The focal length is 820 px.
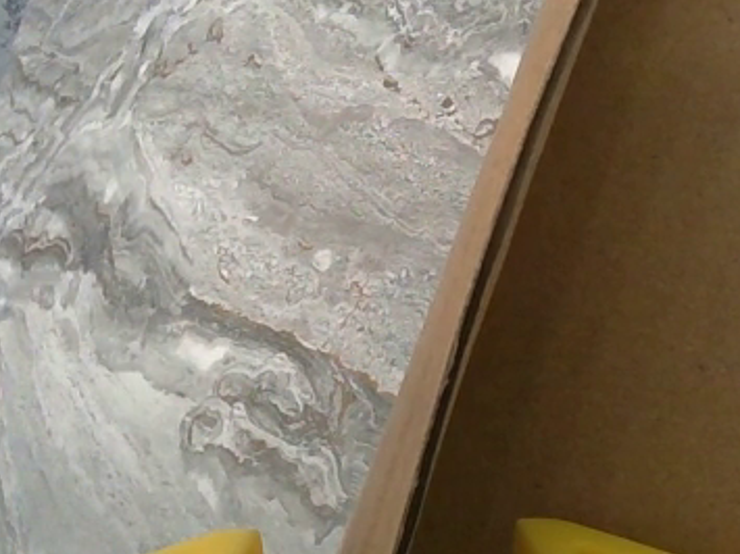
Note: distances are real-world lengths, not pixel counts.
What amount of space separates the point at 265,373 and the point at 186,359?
0.054m

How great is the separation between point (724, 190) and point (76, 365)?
412mm

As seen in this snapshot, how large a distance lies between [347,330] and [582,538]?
0.838 feet

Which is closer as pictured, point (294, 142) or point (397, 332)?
point (397, 332)

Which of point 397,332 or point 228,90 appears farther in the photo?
point 228,90

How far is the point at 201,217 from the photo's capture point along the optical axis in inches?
16.29

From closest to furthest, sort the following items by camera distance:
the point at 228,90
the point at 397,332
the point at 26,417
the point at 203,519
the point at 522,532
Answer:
the point at 522,532, the point at 397,332, the point at 203,519, the point at 228,90, the point at 26,417

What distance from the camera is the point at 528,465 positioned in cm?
10.3

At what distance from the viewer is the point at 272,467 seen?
34.6 centimetres

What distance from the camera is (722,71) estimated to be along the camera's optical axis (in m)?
0.101

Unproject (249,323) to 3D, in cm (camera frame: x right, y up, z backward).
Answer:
(-5.5, -2.1, -37.5)

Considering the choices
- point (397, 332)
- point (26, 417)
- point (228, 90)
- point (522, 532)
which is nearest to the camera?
point (522, 532)

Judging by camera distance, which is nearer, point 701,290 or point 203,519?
point 701,290

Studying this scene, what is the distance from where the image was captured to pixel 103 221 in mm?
467

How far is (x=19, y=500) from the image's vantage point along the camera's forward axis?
45.4 cm

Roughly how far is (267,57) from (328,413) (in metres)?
0.188

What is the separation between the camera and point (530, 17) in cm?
31.8

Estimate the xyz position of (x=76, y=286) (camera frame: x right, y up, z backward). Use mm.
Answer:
(-169, -5, -469)

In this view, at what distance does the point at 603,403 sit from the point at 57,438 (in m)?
0.405

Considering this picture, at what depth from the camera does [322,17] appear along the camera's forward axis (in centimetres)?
39.3

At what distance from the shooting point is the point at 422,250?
0.324 m

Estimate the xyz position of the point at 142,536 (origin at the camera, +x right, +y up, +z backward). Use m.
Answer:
(-0.107, -0.122, -0.385)

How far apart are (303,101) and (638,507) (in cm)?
31.7
